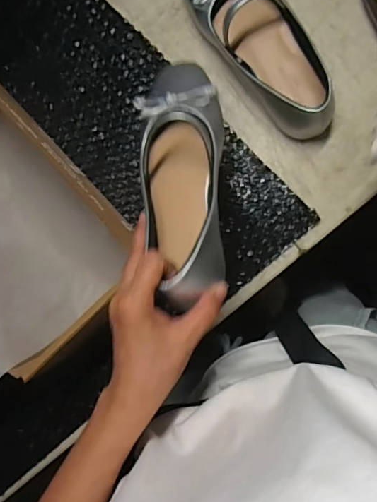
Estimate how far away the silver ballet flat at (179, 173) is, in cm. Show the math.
Edges: (168, 65), (187, 310)
Actual size ≈ 21.9 cm
Size in pixels = √((187 - 168)² + (310 - 65)²) = 246 px
Focal length ≈ 440 px
Distance = focal length · actual size / size in pixels = 440 · 21.9 / 246 = 39.2 cm
